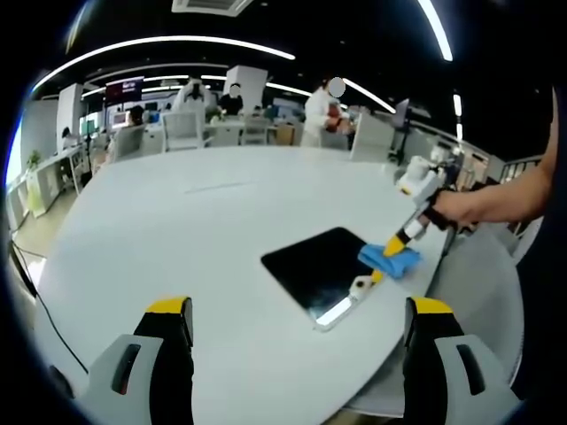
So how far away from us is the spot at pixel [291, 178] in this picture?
71.6 cm

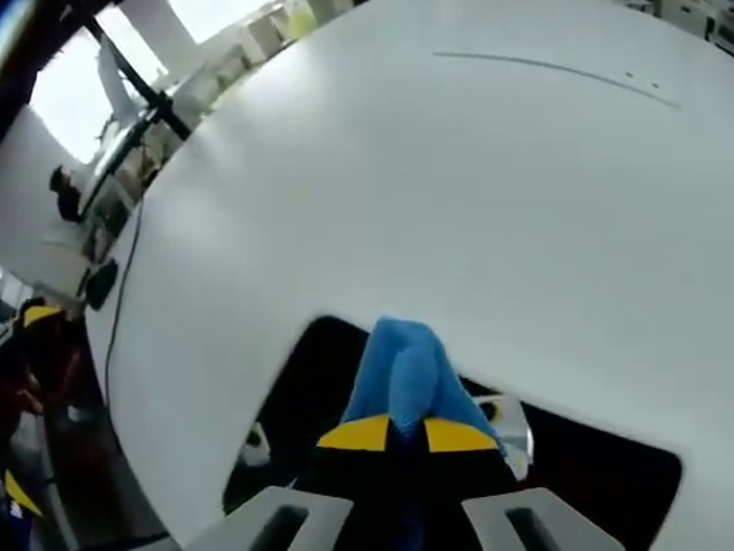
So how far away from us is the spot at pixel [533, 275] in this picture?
14.0 cm

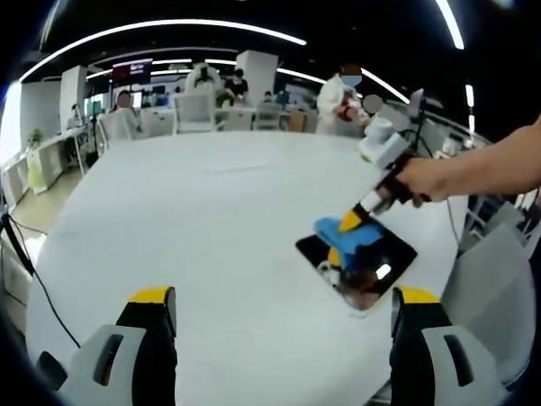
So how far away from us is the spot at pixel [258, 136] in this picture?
104.8 cm

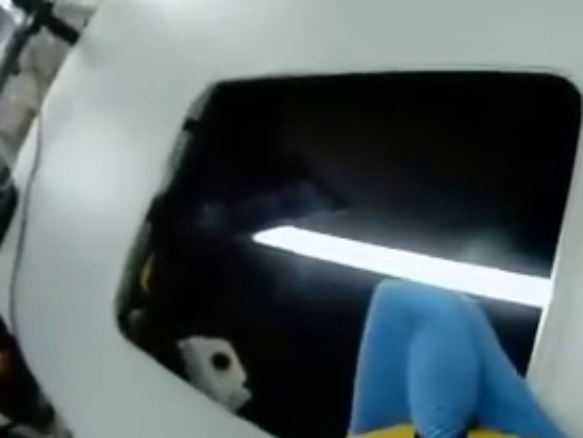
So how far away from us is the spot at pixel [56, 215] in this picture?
40.2 cm

